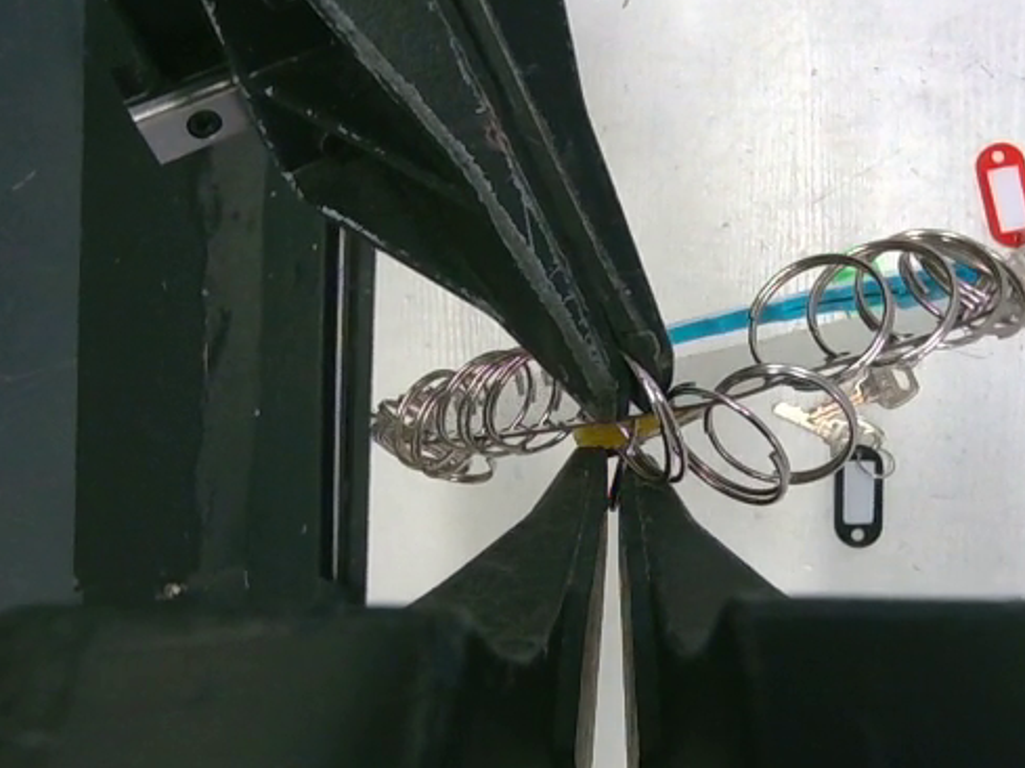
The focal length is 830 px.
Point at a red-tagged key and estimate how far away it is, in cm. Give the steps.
Position in the image: (1002, 175)
Edge pixels: (995, 146), (1020, 245)
Apparent span = √((1020 − 995)² + (245 − 146)²) = 102 px
True span ≈ 4.8 cm
Distance from the camera = focal length × true span / apparent span = 830 × 4.8 / 102 = 39.1 cm
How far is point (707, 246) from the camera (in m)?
0.40
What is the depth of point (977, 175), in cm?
38.6
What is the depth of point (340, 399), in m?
0.42
